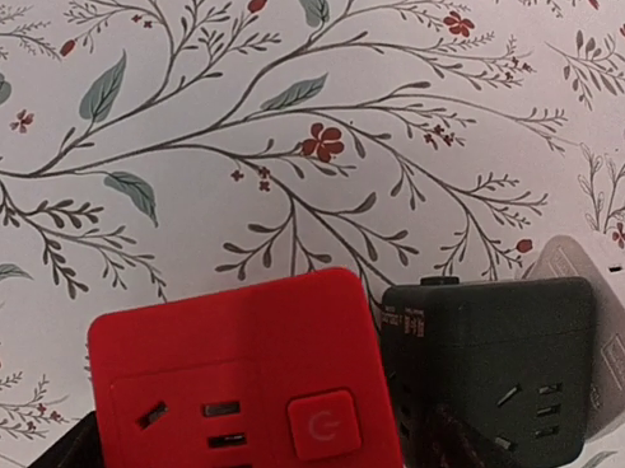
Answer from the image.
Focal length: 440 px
Between the red plug @ (243, 401) and the white plug @ (617, 350), the one farther from the gripper's fingertips is the white plug.
If the dark green adapter @ (498, 352) were picked up and set down at the red plug @ (243, 401), it would have traveled across the image to the left.
Gripper direction (vertical, image) to get away from the dark green adapter @ (498, 352): down.
